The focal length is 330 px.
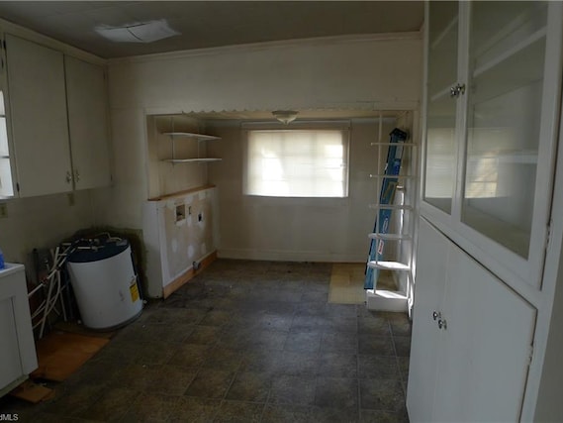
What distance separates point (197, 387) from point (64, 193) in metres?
2.25

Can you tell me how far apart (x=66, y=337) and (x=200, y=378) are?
142 centimetres

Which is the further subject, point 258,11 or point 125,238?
point 125,238

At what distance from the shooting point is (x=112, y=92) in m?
3.35

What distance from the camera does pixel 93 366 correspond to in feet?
8.29

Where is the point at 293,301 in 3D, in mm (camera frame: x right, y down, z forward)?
(132, 974, 3564)

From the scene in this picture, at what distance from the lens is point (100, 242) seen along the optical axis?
321 centimetres

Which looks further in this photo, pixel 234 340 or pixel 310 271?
pixel 310 271

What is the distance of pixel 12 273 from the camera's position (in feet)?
7.02

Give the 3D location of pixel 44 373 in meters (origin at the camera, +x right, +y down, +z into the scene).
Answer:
(-1.70, 1.16, 2.43)

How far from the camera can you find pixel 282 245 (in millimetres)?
5010

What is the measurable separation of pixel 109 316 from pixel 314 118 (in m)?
3.36

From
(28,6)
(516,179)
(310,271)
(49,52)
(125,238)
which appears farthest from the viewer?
(310,271)

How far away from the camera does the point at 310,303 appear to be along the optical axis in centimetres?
351

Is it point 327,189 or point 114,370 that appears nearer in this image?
point 114,370

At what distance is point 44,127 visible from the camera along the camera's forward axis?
2.67 metres

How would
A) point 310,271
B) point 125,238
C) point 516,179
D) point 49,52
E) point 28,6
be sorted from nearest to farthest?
1. point 516,179
2. point 28,6
3. point 49,52
4. point 125,238
5. point 310,271

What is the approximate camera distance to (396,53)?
266cm

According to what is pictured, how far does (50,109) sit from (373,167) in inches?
145

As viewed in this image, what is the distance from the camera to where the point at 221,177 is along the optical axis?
16.6 feet

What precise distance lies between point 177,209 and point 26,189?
5.05 feet

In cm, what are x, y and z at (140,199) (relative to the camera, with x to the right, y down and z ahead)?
(-145, -12, 347)

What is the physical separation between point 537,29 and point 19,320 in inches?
115
